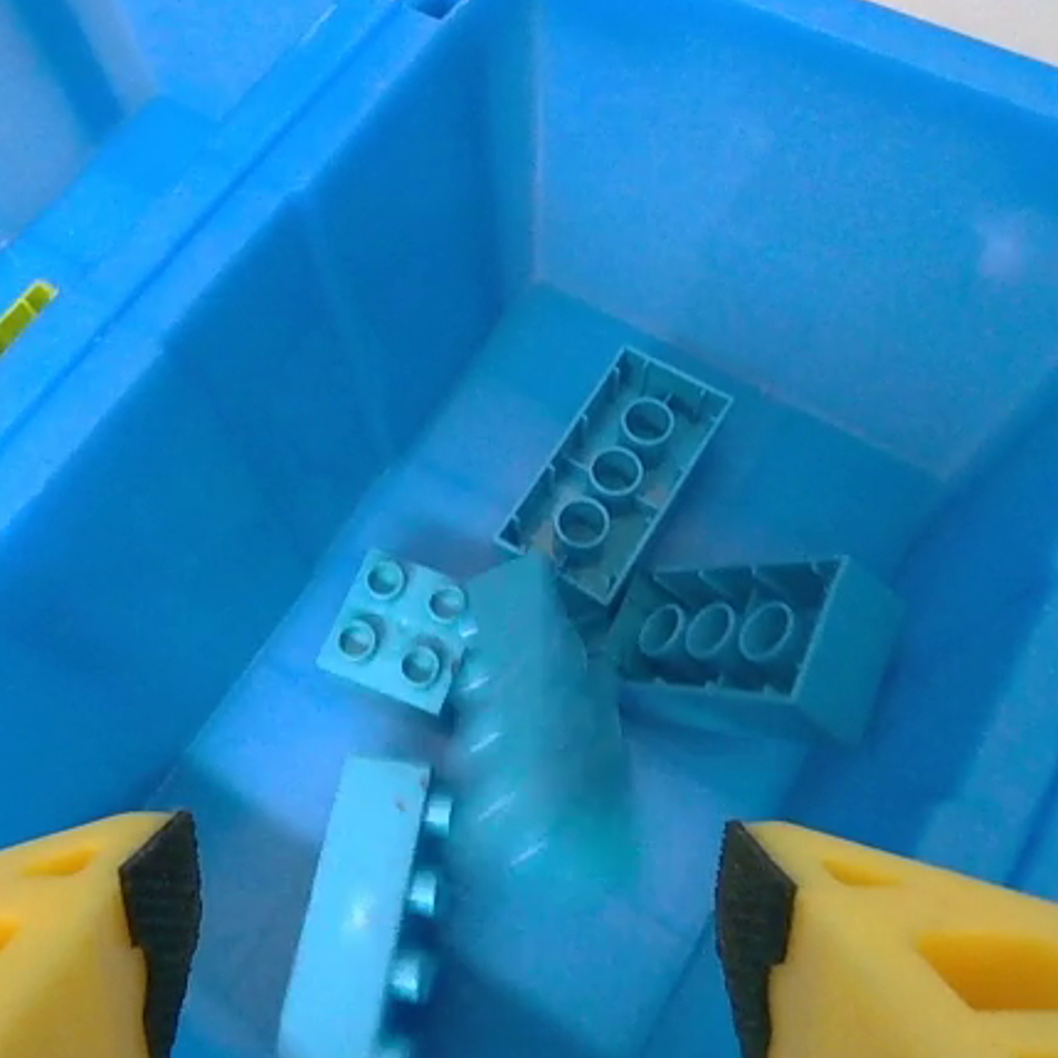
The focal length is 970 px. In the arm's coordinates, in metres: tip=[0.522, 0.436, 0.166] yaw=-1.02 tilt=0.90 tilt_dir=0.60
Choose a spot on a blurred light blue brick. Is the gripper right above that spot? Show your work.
Blurred light blue brick: at (529, 709)
Where the gripper would land: (491, 916)
Offset right in the picture ≈ 0.010 m
Offset up in the picture ≈ 0.042 m
Picture right, in the arm's axes = (cos(yaw), sin(yaw)) = (cos(-1.02), sin(-1.02)) = (0.523, -0.852)
Picture up, in the arm's axes = (-sin(yaw), cos(yaw)) = (0.852, 0.523)
Move = offset right × picture right + offset up × picture up = 0.010 × (0.523, -0.852) + 0.042 × (0.852, 0.523) = (0.041, 0.013) m
New position = tip + move = (0.522, 0.436) + (0.041, 0.013) = (0.563, 0.449) m
Distance to move = √(0.041² + 0.013²) = 0.043 m
Lined up (within 0.02 m)? 0.043 ≥ 0.02, so no
